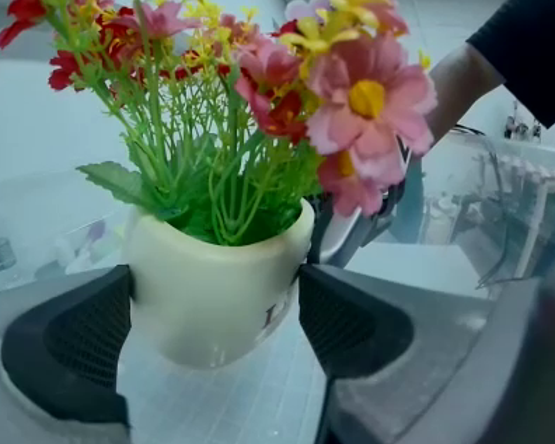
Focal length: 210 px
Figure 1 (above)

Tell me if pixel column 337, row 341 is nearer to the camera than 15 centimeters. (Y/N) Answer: Y.
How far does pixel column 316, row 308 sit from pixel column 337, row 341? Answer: Approximately 1.6 centimeters.
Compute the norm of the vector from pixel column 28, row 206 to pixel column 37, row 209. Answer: Approximately 2.4 centimeters.
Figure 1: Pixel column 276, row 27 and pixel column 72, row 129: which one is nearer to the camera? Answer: Pixel column 72, row 129.
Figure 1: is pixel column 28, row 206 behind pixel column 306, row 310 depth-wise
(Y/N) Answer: Y.
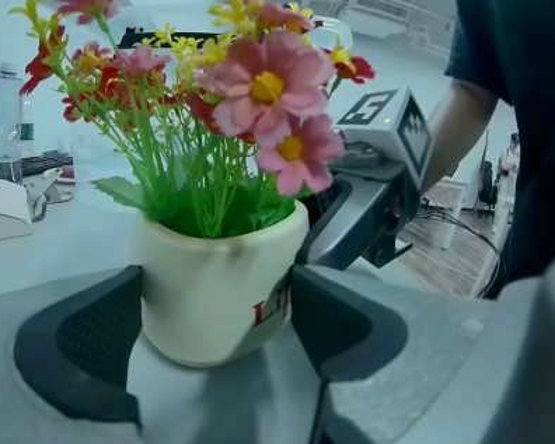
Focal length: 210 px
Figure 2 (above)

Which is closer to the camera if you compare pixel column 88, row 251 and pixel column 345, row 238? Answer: Pixel column 345, row 238.
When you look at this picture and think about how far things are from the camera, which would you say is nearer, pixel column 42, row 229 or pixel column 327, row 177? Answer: Pixel column 327, row 177.
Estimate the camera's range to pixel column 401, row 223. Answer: Approximately 17.8 centimeters.
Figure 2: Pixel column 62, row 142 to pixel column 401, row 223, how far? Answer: Approximately 99.5 centimeters.
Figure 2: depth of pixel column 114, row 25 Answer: Approximately 13.8 centimeters.
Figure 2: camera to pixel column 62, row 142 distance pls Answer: Approximately 49.6 centimeters.
